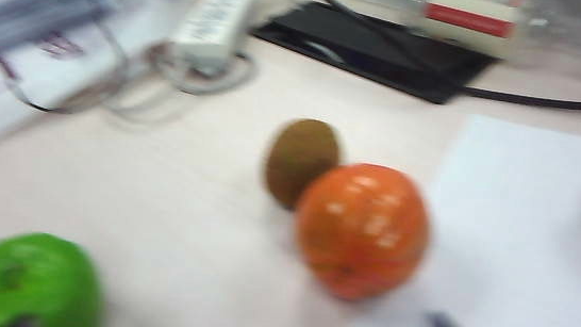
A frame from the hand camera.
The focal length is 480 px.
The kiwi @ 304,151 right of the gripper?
Yes.
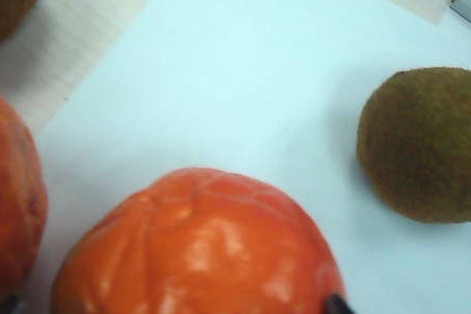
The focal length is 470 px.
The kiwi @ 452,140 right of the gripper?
Yes.
